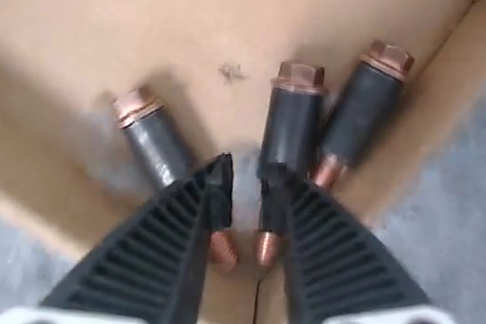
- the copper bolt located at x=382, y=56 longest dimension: 0.6 in.
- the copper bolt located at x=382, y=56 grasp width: 0.4 in.
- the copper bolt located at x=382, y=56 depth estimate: 6.5 in.
